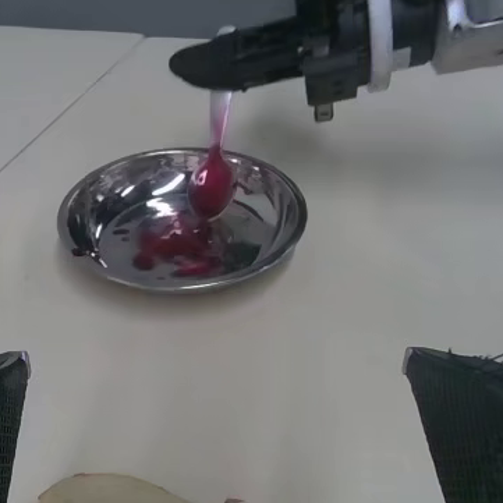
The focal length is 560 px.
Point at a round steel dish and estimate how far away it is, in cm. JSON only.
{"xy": [128, 204], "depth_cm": 34.2}
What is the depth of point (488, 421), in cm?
7.6
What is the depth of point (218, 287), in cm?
27.0
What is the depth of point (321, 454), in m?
0.22
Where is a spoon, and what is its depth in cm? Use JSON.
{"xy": [212, 183], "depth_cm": 31.0}
